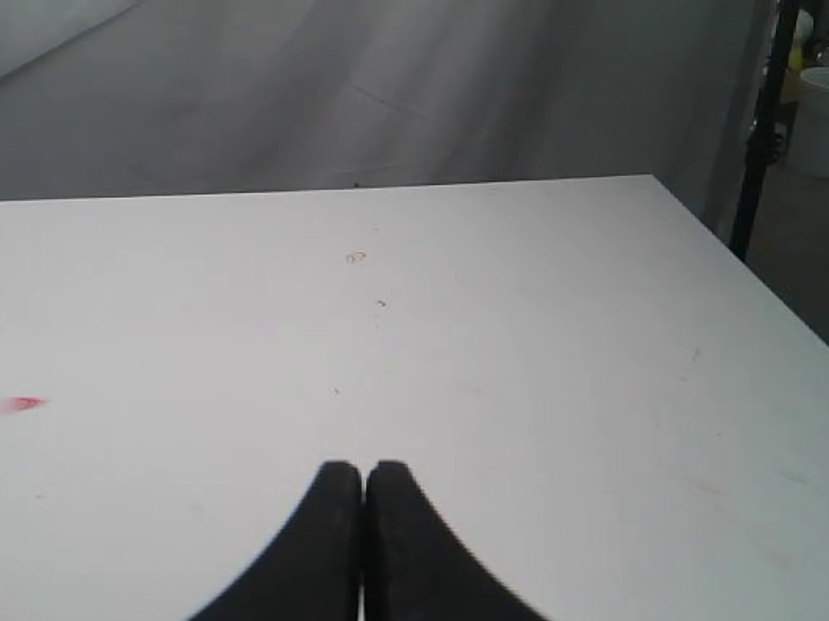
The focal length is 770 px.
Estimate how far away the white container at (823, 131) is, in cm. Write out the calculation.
True size ≈ 35.8 cm
Opposite edges: (820, 67), (820, 176)
Size in the image = 176 - 67 = 109 px
Distance = focal length × true size / size in the image = 770 × 35.8 / 109 = 252.9 cm
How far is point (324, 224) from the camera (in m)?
0.619
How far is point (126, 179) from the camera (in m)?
0.959
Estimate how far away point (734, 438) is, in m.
0.398
